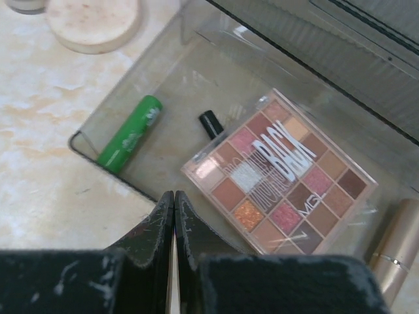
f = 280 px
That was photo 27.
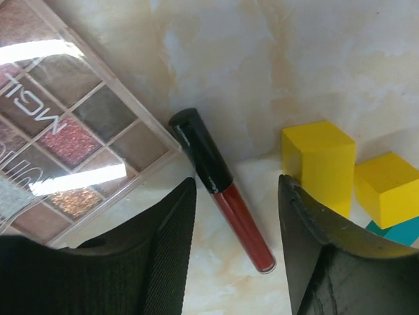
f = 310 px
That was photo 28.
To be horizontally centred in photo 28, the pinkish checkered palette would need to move right.
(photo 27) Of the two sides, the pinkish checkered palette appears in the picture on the right.
